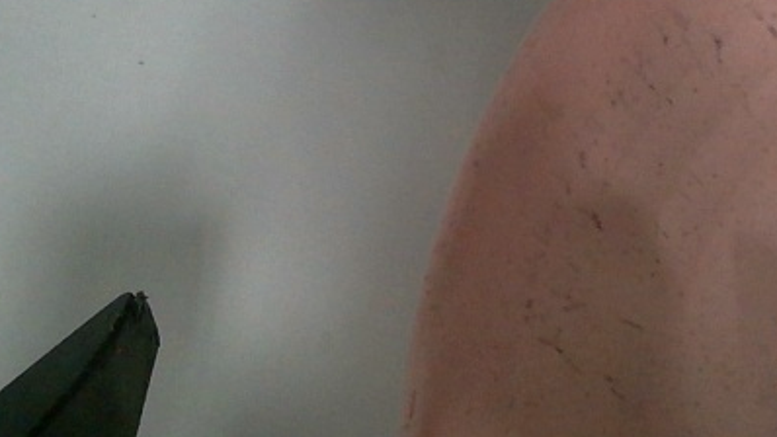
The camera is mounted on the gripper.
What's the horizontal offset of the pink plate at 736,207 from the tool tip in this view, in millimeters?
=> 45 millimeters to the right
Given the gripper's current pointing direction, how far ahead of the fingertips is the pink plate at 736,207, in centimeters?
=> 1.9 centimeters
